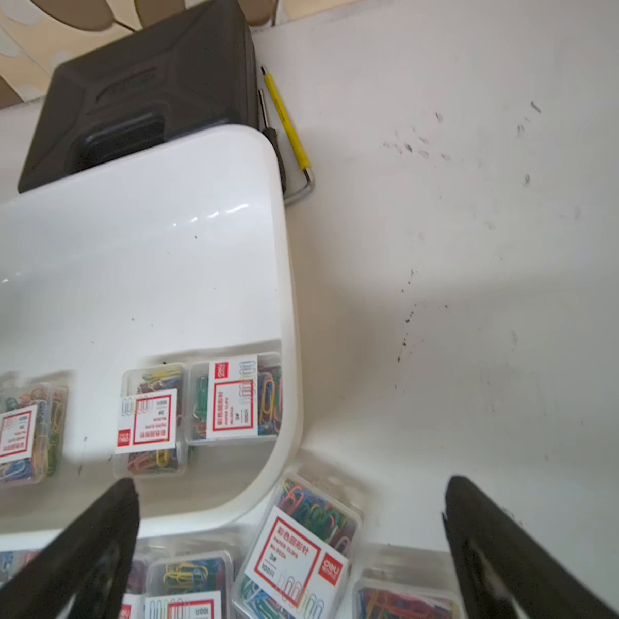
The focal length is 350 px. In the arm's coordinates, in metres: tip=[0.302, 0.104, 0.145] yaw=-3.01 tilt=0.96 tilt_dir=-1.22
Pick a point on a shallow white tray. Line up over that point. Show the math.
Shallow white tray: pixel (129, 267)
Where the gripper would land: (349, 496)
Error right in the picture ≈ -0.194 m
Error up in the picture ≈ 0.178 m
Picture right, in the arm's axes = (cos(yaw), sin(yaw)) = (cos(-3.01), sin(-3.01)) = (-0.991, -0.131)
Picture up, in the arm's axes = (-sin(yaw), cos(yaw)) = (0.131, -0.991)
Move = error right × picture right + error up × picture up = -0.194 × (-0.991, -0.131) + 0.178 × (0.131, -0.991) = (0.216, -0.151) m
Target = tip + move = (0.302, 0.104) + (0.216, -0.151) = (0.518, -0.047) m
Length of the move = √(0.216² + (-0.151)²) = 0.264 m
Lined up already (within 0.02 m)? 0.264 ≥ 0.02, so no
